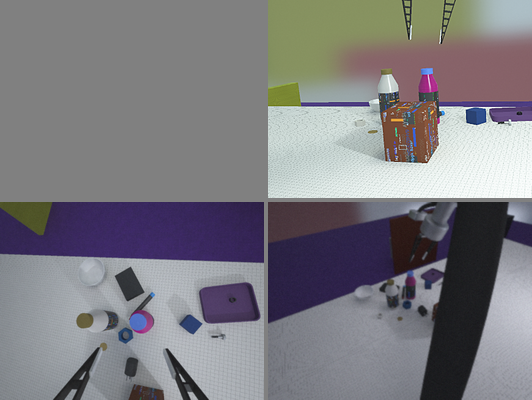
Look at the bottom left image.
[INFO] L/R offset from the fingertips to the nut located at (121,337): left 3.3 centimetres
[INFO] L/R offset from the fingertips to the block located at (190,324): right 14.2 centimetres
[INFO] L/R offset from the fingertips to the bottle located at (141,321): right 1.5 centimetres
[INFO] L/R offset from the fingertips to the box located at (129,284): left 1.2 centimetres
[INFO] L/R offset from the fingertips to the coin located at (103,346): left 9.1 centimetres
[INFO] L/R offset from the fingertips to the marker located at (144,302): right 3.3 centimetres
